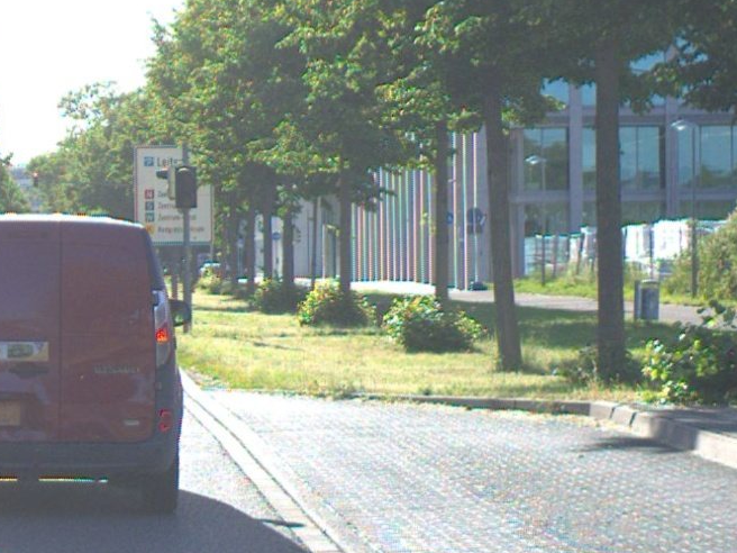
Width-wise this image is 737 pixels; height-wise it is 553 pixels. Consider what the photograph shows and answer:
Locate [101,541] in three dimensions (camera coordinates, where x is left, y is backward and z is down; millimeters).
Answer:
(1423, -20523, 1405)

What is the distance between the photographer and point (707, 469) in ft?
83.4

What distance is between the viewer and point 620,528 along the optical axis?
20.9 metres

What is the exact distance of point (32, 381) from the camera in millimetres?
21891

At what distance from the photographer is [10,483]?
22747 mm

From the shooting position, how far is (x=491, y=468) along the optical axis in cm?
2634

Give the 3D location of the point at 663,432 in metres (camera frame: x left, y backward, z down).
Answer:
(-2.25, -29.67, 1.18)

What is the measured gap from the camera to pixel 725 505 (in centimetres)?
2243

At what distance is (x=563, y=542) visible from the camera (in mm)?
20013

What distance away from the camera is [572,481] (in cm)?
2486

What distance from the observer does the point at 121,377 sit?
863 inches
